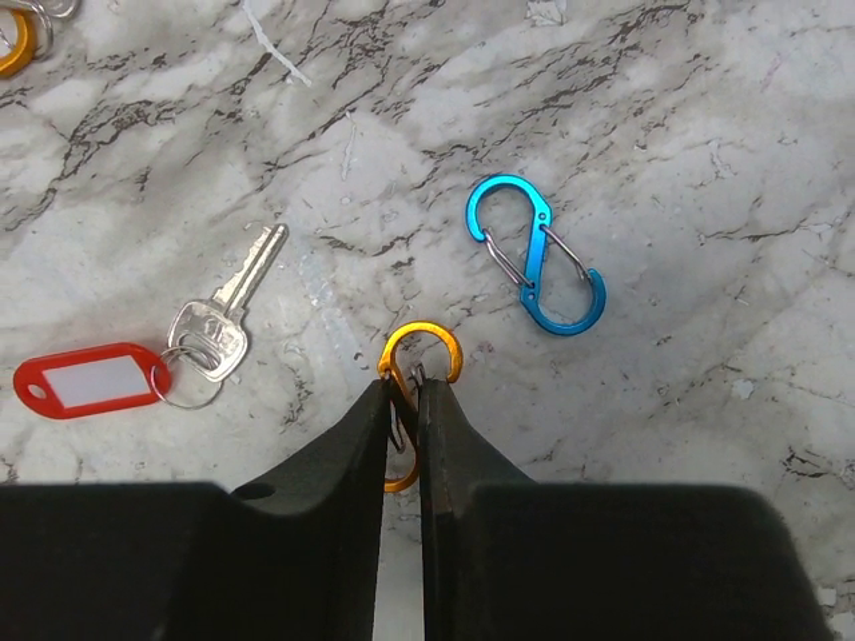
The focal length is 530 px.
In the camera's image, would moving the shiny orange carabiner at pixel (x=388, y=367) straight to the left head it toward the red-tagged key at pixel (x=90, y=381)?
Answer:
Yes
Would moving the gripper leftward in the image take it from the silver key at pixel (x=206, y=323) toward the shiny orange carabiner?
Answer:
No
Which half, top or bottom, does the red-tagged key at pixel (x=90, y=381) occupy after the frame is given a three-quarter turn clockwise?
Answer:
Bottom
